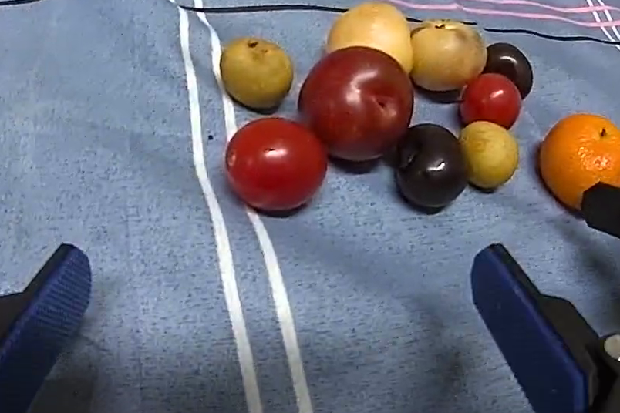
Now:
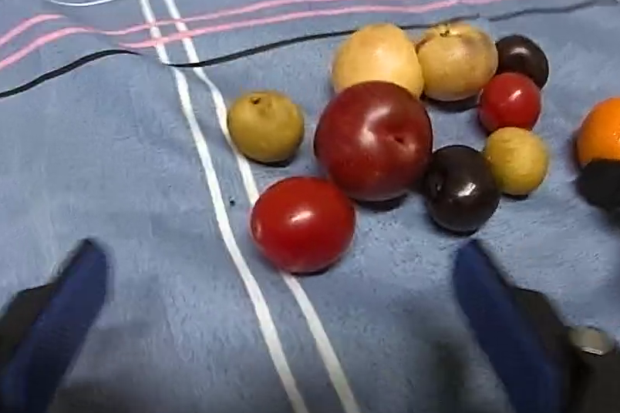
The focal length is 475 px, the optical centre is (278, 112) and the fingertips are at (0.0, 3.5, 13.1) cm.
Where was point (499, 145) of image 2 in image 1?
[474, 134]
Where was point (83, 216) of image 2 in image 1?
[65, 122]
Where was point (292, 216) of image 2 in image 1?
[266, 151]
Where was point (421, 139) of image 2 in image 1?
[402, 108]
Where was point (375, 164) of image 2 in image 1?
[355, 121]
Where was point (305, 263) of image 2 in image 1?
[271, 201]
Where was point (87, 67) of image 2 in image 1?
out of view
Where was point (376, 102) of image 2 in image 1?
[366, 65]
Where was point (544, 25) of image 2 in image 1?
[535, 46]
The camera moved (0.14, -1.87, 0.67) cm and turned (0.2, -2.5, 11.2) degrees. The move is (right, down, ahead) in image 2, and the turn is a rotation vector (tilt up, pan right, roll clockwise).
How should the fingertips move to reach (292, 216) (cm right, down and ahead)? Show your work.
Match in image 1: (266, 151)
Lens distortion: small
Corrected for the turn = (266, 151) rotated by (-0.2, 2.5, -11.2) degrees = (295, 152)
Shift in y = 152 - 216 = -64 px
Pixels from centre = 152 - 112 = 40 px
Depth = (focal length * move down - pixels from centre * move ahead) / shift = (475 * (-1.87) - 40 * 0.67) / (-64) = (-888.25 - 26.8) / (-64) = -915.05 / (-64) = 14.3 cm
Right of the camera = (x - centre x) * depth / focal length = (292 - 278) * 14.3 / 475 = 0.4 cm
Down from the camera = (y - centre y) * depth / focal length = (216 - 112) * 14.3 / 475 = 3.1 cm
Offset = (right, down, depth) - fingertips = (0.4, 3.1, 14.3) - (0.0, 3.5, 13.1) = (0.4, -0.4, 1.2) cm
Is that point where the fingertips would close? maybe
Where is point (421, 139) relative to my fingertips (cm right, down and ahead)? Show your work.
Match in image 1: (402, 108)
Lens distortion: small
Corrected for the turn = (402, 108) rotated by (-0.2, 2.5, -11.2) degrees = (421, 83)
Shift in y = 83 - 139 = -56 px
Pixels from centre = 83 - 112 = -29 px
Depth = (focal length * move down - pixels from centre * move ahead) / shift = (475 * (-1.87) - (-29) * 0.67) / (-56) = (-888.25 - (-19.43)) / (-56) = -868.82 / (-56) = 15.5 cm
Right of the camera = (x - centre x) * depth / focal length = (421 - 278) * 15.5 / 475 = 4.7 cm
Down from the camera = (y - centre y) * depth / focal length = (139 - 112) * 15.5 / 475 = 0.9 cm
Offset = (right, down, depth) - fingertips = (4.7, 0.9, 15.5) - (0.0, 3.5, 13.1) = (4.7, -2.6, 2.4) cm
Is that point where the fingertips would close? no
